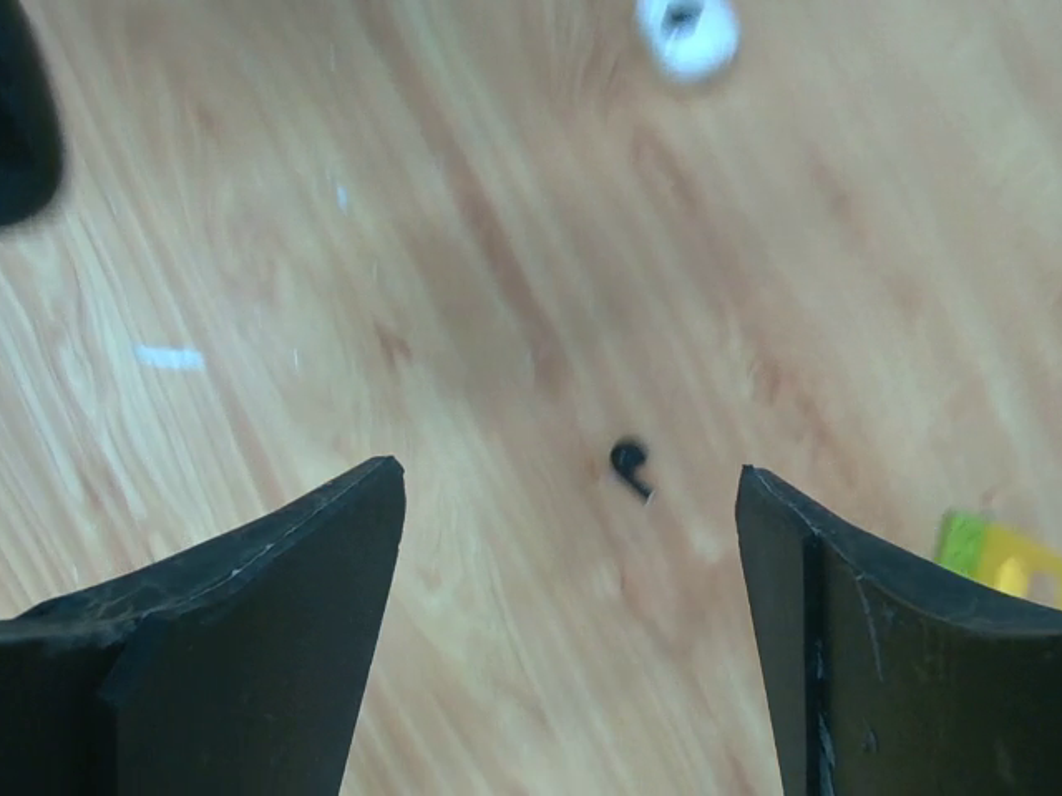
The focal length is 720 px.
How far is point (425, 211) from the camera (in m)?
0.341
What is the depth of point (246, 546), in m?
0.100
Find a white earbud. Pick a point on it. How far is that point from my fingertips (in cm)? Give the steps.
Where the fingertips would meet: at (566, 480), depth ≈ 14.9 cm
White earbud: at (702, 53), depth ≈ 34.8 cm
Ahead = object depth - fingertip depth = 34.8 - 14.9 = 19.9 cm
Right of the fingertips ≈ 5.9 cm
Down from the fingertips ≈ -18.5 cm
Distance = √(ahead² + right² + down²) = √(19.9² + 5.9² + (-18.5)²) = 27.8 cm
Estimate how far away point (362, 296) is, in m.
0.333
